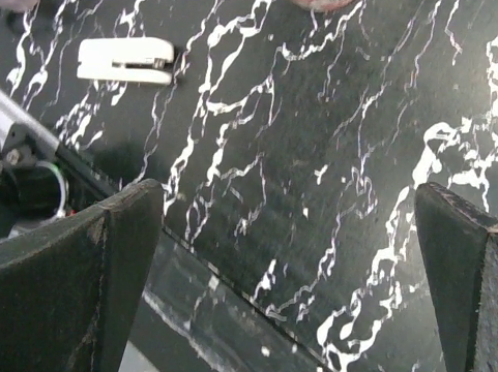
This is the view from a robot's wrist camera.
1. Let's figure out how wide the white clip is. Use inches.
1.6
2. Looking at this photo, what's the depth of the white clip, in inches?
16.7
